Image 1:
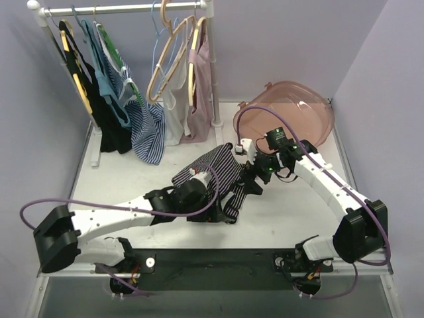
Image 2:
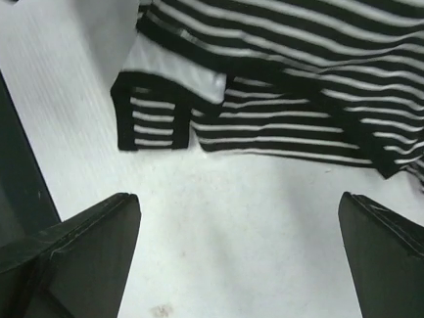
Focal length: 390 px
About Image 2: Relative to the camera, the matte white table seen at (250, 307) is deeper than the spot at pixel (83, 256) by 19.8 centimetres.
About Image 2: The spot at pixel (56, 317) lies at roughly 9.2 centimetres from the camera.
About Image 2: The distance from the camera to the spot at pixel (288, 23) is 18.3 centimetres.
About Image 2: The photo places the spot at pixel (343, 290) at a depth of 28.4 centimetres.
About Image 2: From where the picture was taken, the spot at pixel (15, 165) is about 33.5 centimetres away.
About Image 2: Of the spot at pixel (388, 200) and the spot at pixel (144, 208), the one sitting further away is the spot at pixel (144, 208).
